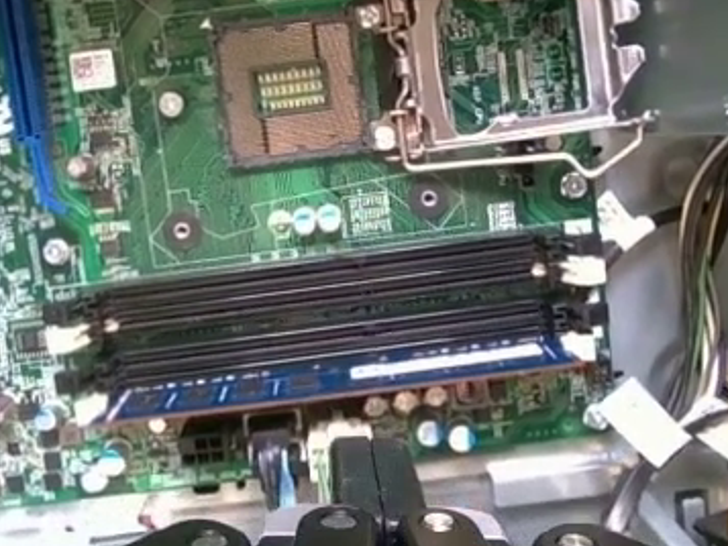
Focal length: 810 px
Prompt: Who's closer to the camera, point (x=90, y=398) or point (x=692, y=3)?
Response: point (x=692, y=3)

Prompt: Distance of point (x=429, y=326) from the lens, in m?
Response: 0.24

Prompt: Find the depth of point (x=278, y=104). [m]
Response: 0.24

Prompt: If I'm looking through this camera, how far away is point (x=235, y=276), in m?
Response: 0.24

